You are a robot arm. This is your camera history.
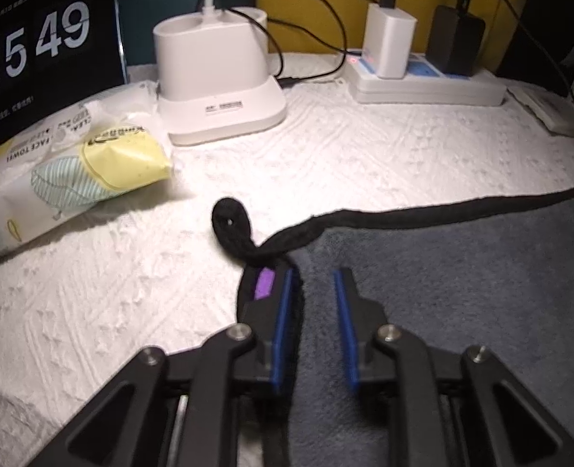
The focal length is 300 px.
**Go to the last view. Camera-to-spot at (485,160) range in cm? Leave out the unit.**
18.8

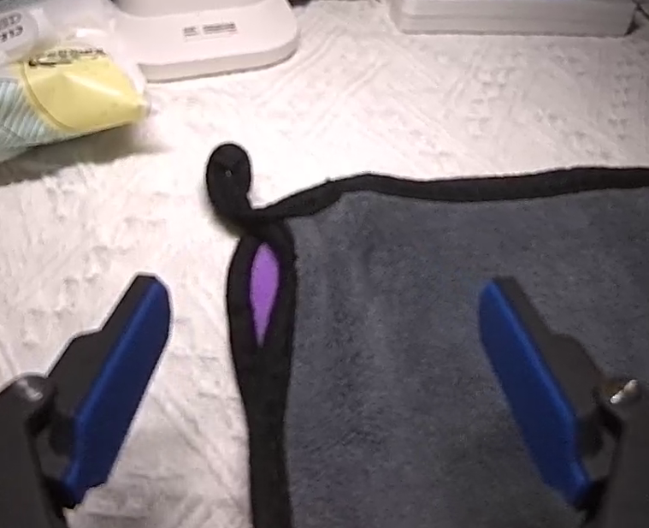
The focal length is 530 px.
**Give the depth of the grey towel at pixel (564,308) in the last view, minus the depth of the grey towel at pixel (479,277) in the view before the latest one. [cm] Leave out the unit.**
5.3

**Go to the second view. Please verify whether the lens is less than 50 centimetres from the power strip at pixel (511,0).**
yes

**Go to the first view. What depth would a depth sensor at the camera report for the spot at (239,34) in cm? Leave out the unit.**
17.9

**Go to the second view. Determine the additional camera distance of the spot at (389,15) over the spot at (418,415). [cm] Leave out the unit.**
14.0

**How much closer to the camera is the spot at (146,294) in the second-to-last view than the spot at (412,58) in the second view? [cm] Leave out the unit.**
14.0

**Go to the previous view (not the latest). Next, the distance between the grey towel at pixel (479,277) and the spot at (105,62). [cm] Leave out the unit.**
30.8

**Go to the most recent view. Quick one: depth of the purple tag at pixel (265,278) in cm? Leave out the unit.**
18.0

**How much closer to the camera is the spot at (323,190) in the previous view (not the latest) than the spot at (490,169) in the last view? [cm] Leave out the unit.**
5.7

